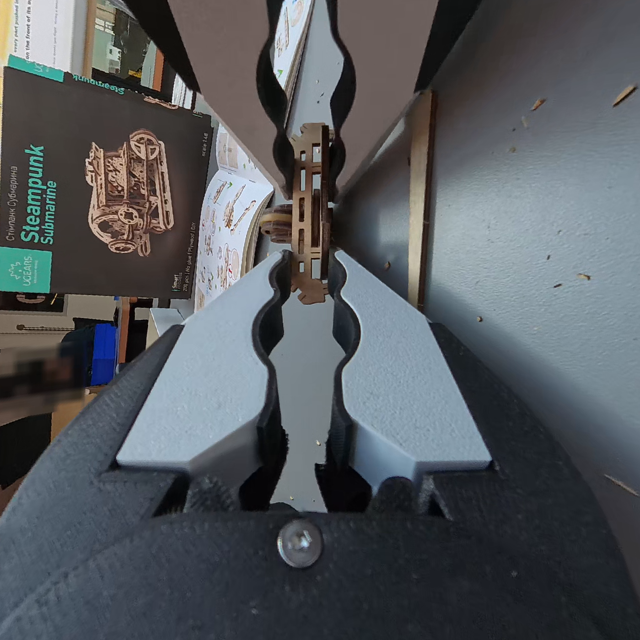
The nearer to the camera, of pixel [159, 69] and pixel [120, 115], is pixel [120, 115].
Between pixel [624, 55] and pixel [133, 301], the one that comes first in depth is pixel [624, 55].
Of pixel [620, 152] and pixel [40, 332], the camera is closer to pixel [620, 152].
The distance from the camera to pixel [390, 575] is 5 cm.
